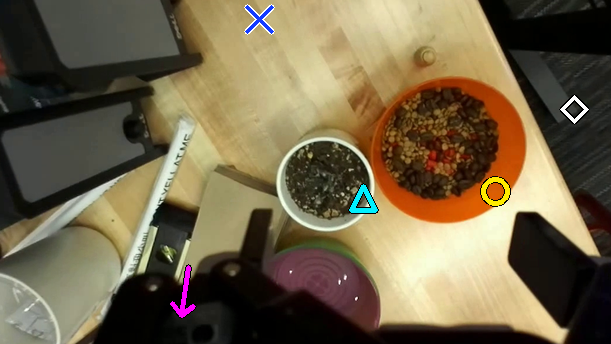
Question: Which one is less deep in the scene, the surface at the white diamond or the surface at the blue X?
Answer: Looking at the surface at the white diamond and the surface at the blue X, the camera sits closer to the surface at the blue X.

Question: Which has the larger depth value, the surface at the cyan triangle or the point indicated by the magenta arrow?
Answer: Between the surface at the cyan triangle and the point indicated by the magenta arrow, the one lying at greater depth is the surface at the cyan triangle.

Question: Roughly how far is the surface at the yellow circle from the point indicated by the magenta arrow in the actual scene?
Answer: In the real scene, the surface at the yellow circle and the point indicated by the magenta arrow are separated by 32.6 cm, point to point.

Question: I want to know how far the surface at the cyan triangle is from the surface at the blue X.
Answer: A string stretched from the surface at the cyan triangle to the surface at the blue X would measure 18.0 cm.

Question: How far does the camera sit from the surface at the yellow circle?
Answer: The picture puts the surface at the yellow circle at a depth of 36.8 cm.

